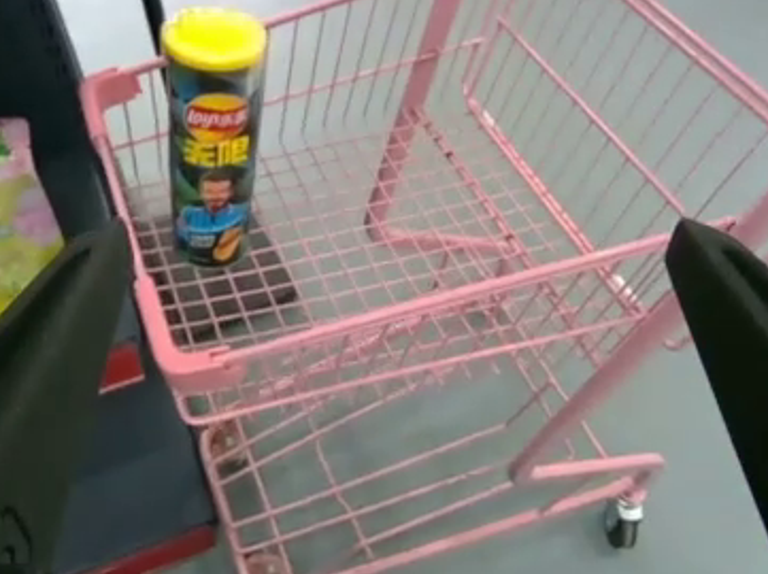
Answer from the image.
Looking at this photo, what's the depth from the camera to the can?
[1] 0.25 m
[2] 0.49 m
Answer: 2
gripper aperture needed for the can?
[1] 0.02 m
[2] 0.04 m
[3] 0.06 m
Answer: 3
